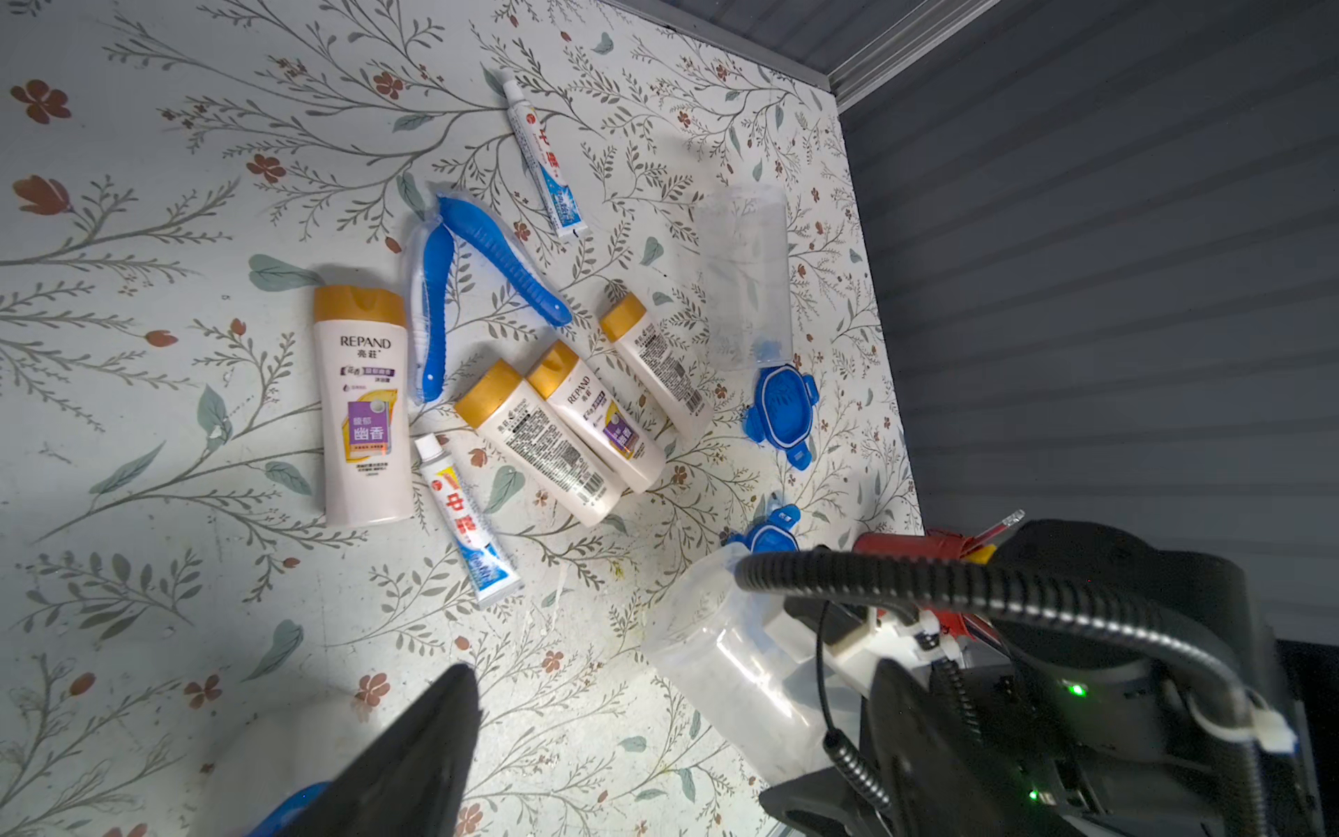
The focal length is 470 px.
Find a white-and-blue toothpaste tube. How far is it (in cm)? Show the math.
Location: (495, 577)
Endpoints: (432, 435), (502, 599)
Span in the image = sqrt((502 - 432)^2 + (599 - 435)^2) = 178 px
Actual span: about 10.3 cm
Distance = focal length * actual span / span in the image = 470 * 10.3 / 178 = 27.2 cm
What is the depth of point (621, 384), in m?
0.372
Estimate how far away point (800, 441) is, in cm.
49.3
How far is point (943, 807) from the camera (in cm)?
7.1
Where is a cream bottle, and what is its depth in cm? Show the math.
Location: (565, 381)
Endpoints: (543, 358), (656, 480)
Span in the image = sqrt((656 - 543)^2 + (480 - 358)^2) = 166 px
Actual span: about 11.7 cm
Distance = focal length * actual span / span in the image = 470 * 11.7 / 166 = 33.1 cm
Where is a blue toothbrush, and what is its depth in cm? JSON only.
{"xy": [467, 219], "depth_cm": 29.4}
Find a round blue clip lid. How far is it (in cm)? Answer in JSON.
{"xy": [778, 420], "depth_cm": 48.2}
